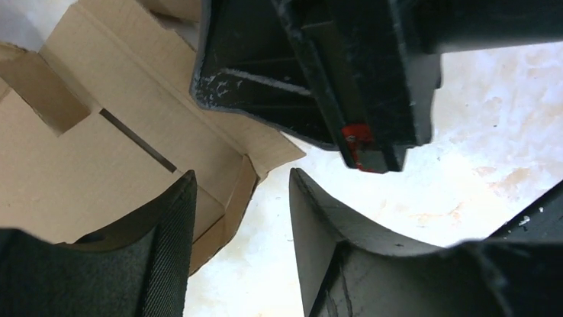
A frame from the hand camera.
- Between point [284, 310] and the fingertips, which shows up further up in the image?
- The fingertips are further up in the image.
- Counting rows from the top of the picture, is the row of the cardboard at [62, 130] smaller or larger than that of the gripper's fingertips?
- The row number is smaller for the cardboard at [62, 130].
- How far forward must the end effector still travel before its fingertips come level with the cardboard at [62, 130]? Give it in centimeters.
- Around 1.7 centimeters to go.
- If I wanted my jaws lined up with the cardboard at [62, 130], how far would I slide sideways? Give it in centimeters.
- Something like 8.4 centimeters left.
